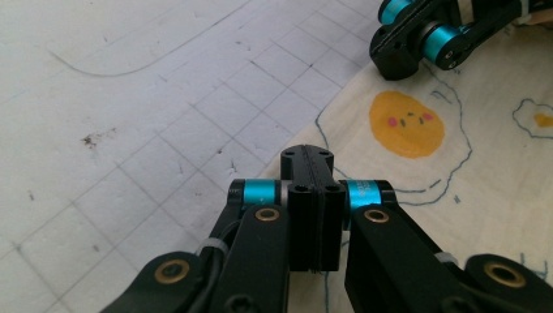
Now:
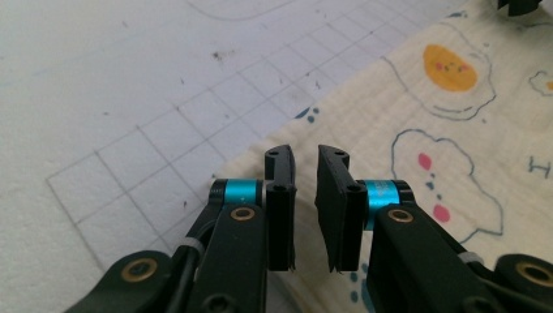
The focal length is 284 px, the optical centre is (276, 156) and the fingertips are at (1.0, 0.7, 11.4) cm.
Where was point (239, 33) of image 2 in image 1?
[125, 96]
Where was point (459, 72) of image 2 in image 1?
[421, 124]
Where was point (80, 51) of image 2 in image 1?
out of view
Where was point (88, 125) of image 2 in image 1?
out of view
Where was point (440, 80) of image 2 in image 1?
[395, 142]
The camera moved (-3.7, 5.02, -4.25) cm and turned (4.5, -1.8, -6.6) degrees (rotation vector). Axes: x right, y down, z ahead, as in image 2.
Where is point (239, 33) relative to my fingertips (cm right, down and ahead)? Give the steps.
Match in image 1: (125, 96)
Lens distortion: small
With the camera's turn undone = (125, 96) rotated by (-4.5, 1.8, 6.6) degrees = (145, 104)
Parallax in x = 145 - 239 = -94 px
Pixels from centre = 145 - 276 = -131 px
Depth = (focal length · move right - pixels from centre · move ahead) / parallax = (284 · (-3.7) - (-131) · (-4.25)) / (-94) = (-1050.8 - 556.75) / (-94) = -1607.55 / (-94) = 17.1 cm
Right of the camera = (x - centre x) · depth / focal length = (239 - 276) · 17.1 / 284 = -2.2 cm
Down from the camera = (y - centre y) · depth / focal length = (33 - 156) · 17.1 / 284 = -7.4 cm
From the fingertips = (right, down, depth) - fingertips = (-2.2, -7.4, 17.1) - (1.0, 0.7, 11.4) = (-3.2, -8.1, 5.7) cm
Between the fingers? no
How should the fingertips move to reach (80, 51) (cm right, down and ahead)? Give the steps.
Match in image 1: out of view, so can't triangulate
Depth by eye ≈ 14.7 cm
Right of the camera ≈ -10.3 cm
Down from the camera ≈ -5.5 cm
From the fingertips = (right, down, depth) - fingertips = (-10.3, -5.5, 14.7) - (1.0, 0.7, 11.4) = (-11.3, -6.2, 3.3) cm
Between the fingers? no
